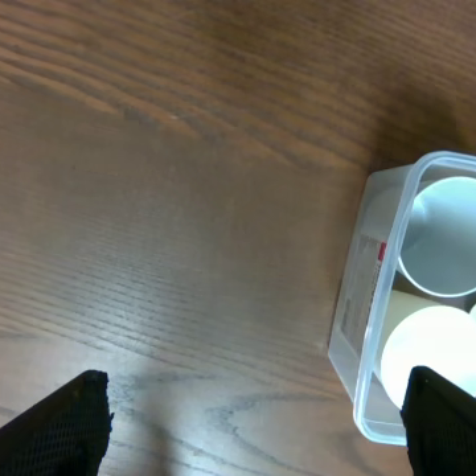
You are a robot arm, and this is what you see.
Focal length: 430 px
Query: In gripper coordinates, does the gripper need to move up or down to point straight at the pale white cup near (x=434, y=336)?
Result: It's down.
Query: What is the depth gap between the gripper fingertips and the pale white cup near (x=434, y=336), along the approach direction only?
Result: 5.9in along the approach axis.
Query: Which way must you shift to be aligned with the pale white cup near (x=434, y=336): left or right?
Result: The pale white cup near (x=434, y=336)? right.
